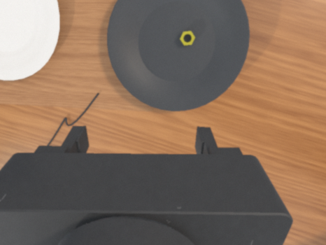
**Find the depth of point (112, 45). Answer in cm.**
Maybe 34.5 cm.

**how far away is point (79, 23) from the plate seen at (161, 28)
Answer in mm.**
About 131 mm apart.

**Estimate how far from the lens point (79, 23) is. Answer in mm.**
357 mm or so.

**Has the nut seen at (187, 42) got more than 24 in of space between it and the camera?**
No.

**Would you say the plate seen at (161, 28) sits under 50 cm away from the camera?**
Yes.

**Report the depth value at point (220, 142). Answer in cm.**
Maybe 41.8 cm.

